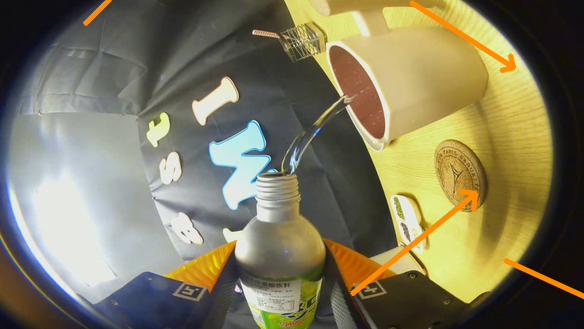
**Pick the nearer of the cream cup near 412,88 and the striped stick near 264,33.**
the cream cup

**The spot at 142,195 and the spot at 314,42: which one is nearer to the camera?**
the spot at 314,42

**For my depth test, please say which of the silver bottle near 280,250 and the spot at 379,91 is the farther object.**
the silver bottle near 280,250

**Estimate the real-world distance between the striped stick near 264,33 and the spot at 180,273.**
around 48.3 centimeters

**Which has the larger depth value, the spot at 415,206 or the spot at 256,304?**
the spot at 415,206

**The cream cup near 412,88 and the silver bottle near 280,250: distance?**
around 12.1 centimeters

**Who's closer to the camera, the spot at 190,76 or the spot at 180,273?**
the spot at 180,273

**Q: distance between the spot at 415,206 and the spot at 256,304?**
around 31.2 centimeters

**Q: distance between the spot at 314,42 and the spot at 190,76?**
around 91.0 centimeters

